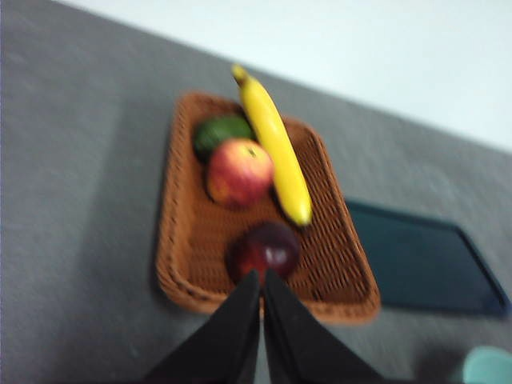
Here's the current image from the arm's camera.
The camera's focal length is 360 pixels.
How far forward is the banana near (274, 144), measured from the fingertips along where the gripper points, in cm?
31.0
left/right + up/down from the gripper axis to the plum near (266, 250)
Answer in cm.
0.2 right / 8.4 down
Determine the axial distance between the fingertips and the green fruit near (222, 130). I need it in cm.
29.9
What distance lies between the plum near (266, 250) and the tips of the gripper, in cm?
18.7
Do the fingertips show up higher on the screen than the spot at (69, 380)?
yes
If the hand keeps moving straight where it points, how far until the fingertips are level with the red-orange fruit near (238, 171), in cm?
23.6
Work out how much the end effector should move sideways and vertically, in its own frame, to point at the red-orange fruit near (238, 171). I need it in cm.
2.4 left / 3.5 down
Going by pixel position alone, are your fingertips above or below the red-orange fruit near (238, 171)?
below
